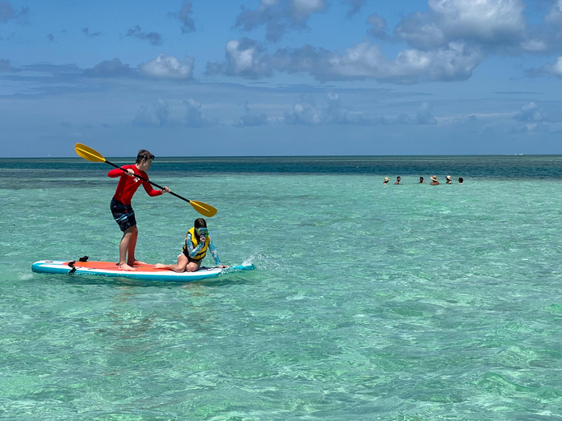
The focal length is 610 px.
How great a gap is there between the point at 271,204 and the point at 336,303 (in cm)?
2018

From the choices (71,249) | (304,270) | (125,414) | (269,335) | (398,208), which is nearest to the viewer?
(125,414)

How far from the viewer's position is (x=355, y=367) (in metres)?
7.19

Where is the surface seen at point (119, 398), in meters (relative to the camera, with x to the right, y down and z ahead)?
(-1.64, 1.91, 6.21)

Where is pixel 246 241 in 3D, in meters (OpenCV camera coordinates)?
(-0.99, 0.89, 17.61)

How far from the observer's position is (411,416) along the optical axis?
589 centimetres

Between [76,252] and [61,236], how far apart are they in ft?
10.5

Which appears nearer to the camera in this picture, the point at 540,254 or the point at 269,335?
the point at 269,335

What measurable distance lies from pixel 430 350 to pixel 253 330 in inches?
97.9

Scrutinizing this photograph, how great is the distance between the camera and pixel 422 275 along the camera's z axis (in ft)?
40.9

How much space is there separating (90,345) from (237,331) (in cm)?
197

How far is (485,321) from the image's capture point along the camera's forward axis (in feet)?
29.5

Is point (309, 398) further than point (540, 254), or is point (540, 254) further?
point (540, 254)

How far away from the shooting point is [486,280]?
39.0 feet

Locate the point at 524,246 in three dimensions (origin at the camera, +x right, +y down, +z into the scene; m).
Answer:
(6.47, 0.95, 16.16)

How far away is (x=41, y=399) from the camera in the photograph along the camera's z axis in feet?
20.5

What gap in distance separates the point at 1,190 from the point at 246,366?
39979mm

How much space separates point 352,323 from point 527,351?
2.45 meters

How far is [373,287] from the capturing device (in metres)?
11.4

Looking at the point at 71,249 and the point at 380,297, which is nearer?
the point at 380,297

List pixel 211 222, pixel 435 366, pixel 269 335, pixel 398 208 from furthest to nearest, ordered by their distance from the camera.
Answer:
pixel 398 208 > pixel 211 222 > pixel 269 335 > pixel 435 366

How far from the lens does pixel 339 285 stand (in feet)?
37.9

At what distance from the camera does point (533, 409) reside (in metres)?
5.99
